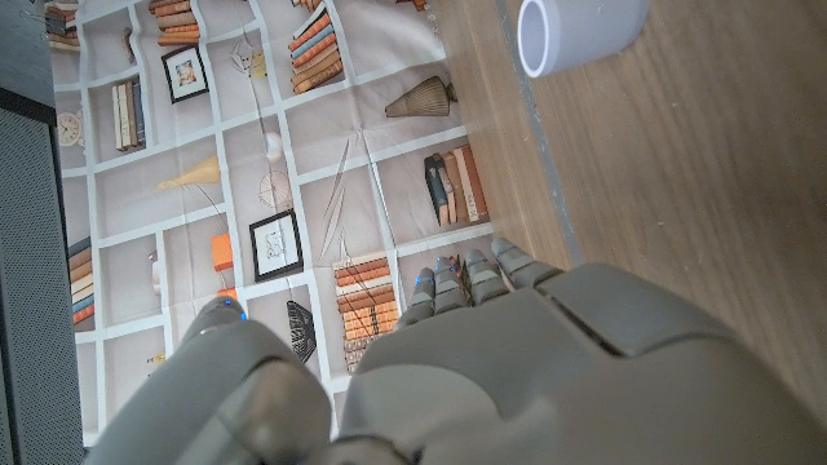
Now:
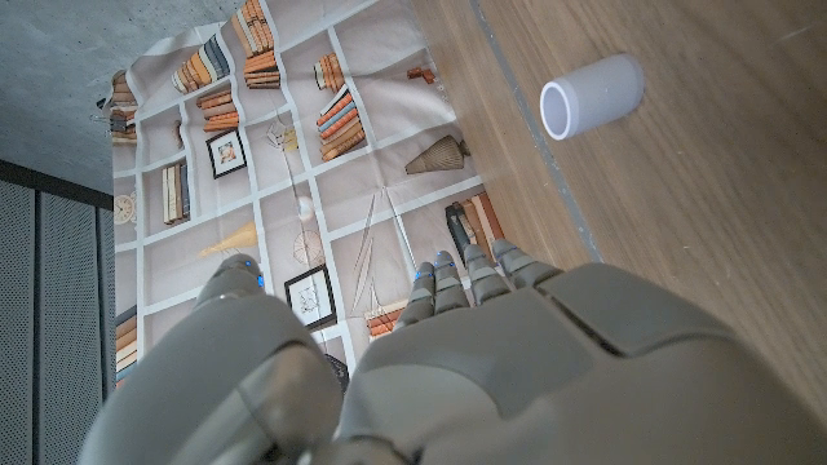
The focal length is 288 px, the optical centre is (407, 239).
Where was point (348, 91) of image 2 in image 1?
[325, 11]
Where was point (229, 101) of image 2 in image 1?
[187, 10]
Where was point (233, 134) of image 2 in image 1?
[192, 52]
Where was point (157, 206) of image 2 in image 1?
[107, 128]
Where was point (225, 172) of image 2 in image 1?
[184, 96]
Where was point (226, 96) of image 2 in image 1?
[184, 3]
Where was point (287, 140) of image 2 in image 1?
[254, 64]
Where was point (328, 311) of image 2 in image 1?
[295, 259]
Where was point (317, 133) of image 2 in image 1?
[288, 60]
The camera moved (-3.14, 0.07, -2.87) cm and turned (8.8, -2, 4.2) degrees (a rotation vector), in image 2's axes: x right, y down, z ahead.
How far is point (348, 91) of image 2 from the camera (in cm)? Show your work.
Same point in image 1: (325, 11)
Lens distortion: small, but non-square pixels can throw off triangulation
Depth ≈ 67.4 cm
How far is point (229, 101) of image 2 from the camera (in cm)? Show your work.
Same point in image 1: (187, 10)
Lens distortion: small, but non-square pixels can throw off triangulation
Depth ≈ 75.8 cm
